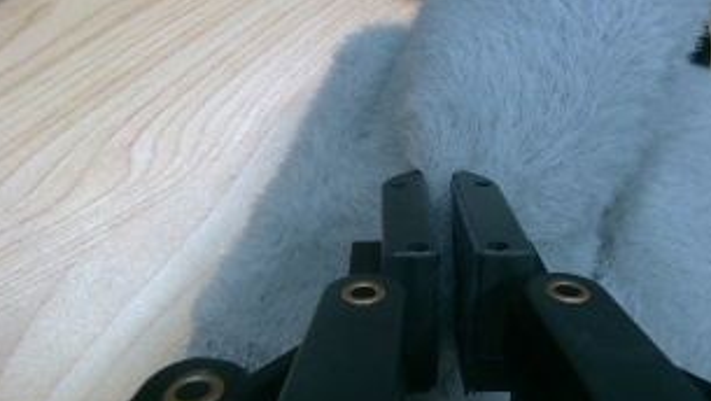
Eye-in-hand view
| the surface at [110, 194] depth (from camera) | 183 mm |
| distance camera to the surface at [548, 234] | 119 mm |
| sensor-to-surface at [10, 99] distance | 194 mm |
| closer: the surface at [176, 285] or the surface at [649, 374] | The surface at [649, 374] |
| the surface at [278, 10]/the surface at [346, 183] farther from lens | The surface at [278, 10] |
